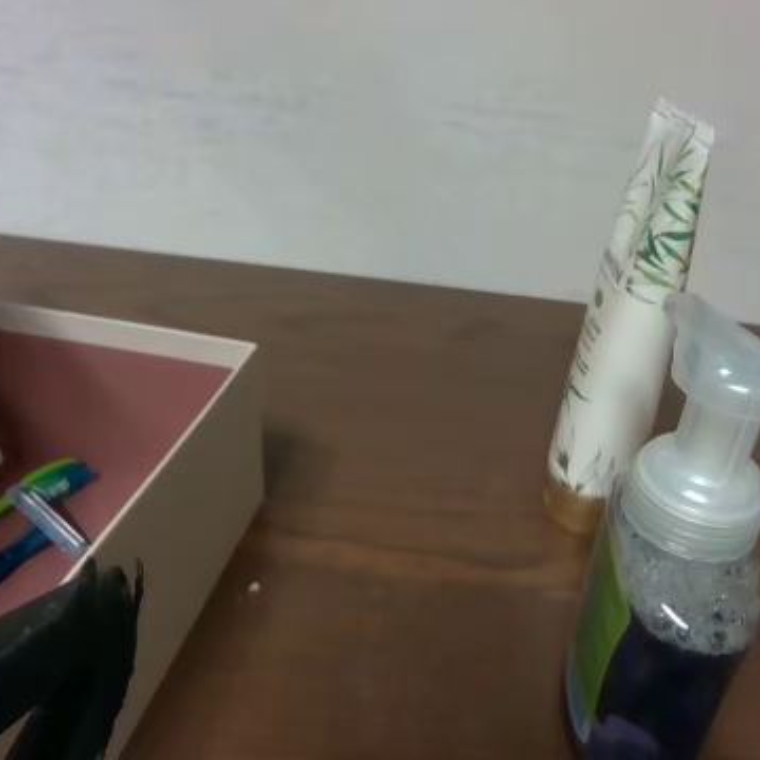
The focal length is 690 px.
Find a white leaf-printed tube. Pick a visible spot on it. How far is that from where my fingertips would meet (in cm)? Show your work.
Where the fingertips would meet: pixel (467, 628), depth ≈ 9.5 cm
White leaf-printed tube: pixel (609, 404), depth ≈ 31.9 cm
Forward = object depth - fingertip depth = 31.9 - 9.5 = 22.4 cm
Right of the fingertips ≈ 6.5 cm
Down from the fingertips ≈ -2.2 cm
Total distance = √(forward² + right² + down²) = √(22.4² + 6.5² + (-2.2)²) = 23.4 cm
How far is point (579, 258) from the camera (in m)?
0.591
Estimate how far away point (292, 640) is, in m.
0.284
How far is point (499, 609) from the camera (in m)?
0.310
